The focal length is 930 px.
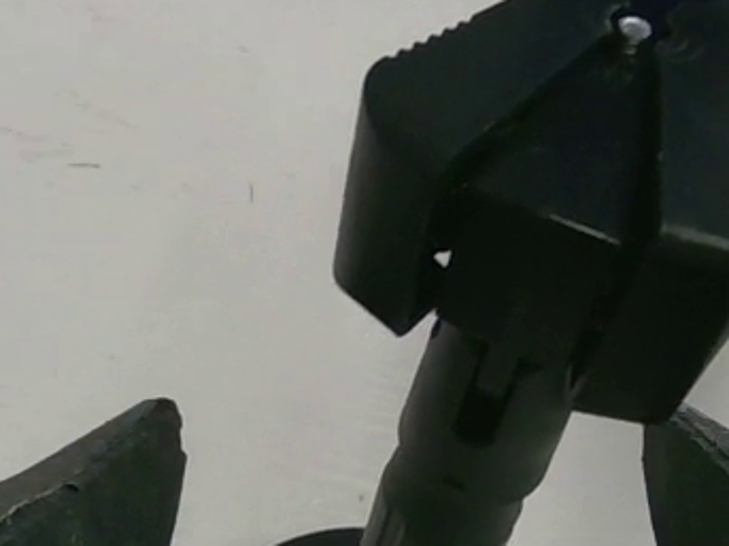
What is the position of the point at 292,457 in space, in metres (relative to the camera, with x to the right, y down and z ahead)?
(-0.024, 0.062, 0.310)

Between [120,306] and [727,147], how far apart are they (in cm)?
29.0

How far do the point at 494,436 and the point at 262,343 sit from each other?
222 mm

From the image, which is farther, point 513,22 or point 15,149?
point 15,149

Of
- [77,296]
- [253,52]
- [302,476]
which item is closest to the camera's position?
[302,476]

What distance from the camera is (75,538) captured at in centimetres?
10.3

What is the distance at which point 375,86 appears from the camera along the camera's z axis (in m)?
0.084

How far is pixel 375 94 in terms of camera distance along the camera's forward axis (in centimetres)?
8.4

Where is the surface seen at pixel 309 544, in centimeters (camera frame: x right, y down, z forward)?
(-1.7, 8.4, 28.4)

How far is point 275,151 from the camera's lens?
40.8 cm

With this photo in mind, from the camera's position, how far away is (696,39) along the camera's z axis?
0.304 ft

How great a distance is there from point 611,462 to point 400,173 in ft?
0.875

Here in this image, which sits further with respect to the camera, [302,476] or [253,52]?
[253,52]

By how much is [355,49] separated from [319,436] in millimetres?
222

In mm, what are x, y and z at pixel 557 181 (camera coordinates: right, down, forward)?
(17, -8, 82)

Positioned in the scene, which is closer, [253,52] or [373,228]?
[373,228]

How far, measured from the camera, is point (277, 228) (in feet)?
1.243

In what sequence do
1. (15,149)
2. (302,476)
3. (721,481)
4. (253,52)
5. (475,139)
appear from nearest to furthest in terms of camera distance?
(475,139) → (721,481) → (302,476) → (15,149) → (253,52)

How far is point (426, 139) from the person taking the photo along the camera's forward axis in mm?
80

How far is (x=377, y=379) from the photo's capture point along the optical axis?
335mm

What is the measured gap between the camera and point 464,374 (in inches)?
4.72
